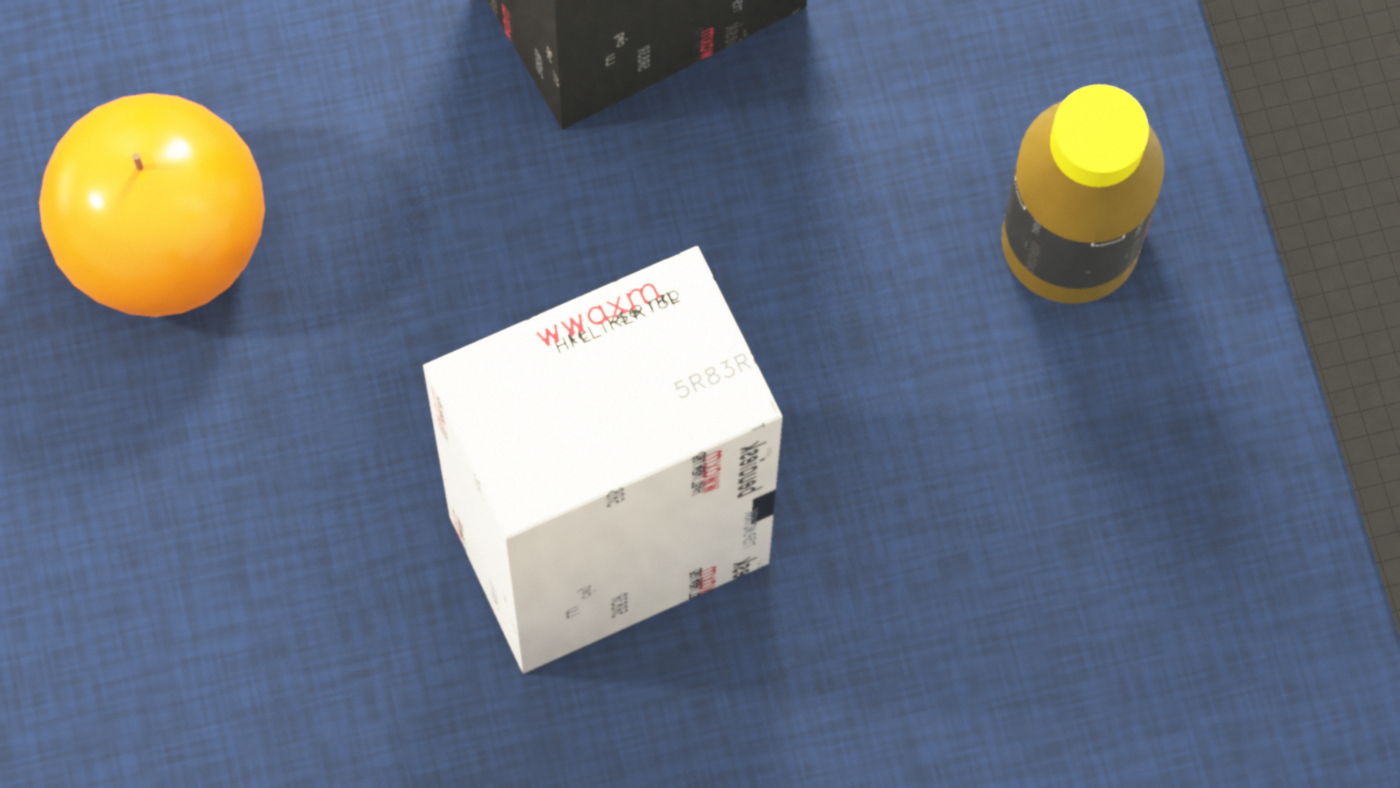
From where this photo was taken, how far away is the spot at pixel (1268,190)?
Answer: Approx. 2.21 metres
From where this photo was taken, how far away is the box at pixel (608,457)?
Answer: Approx. 1.18 metres
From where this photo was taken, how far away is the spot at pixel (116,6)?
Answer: Approx. 1.40 metres
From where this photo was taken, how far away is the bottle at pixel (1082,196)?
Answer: Approx. 1.29 metres
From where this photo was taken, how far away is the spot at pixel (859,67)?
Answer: Approx. 1.39 metres
